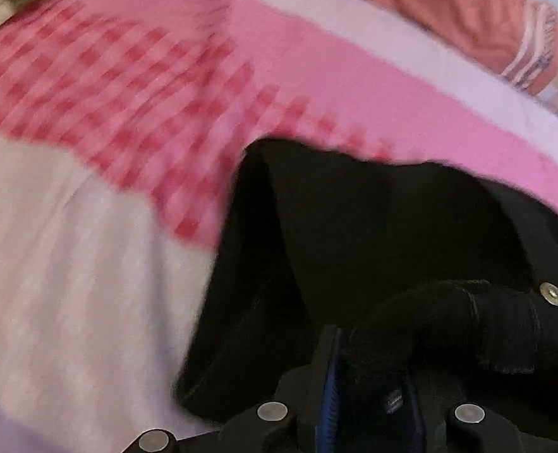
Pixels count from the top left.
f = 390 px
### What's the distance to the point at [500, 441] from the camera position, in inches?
Around 2.2 in.

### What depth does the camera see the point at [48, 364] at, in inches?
Roughly 5.4 in from the viewpoint.

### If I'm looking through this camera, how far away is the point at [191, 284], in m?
The depth is 0.185 m.

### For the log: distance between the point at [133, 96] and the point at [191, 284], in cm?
Roughly 14.0 cm.

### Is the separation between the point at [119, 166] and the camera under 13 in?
yes

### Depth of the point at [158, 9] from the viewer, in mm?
Estimated at 304 mm.

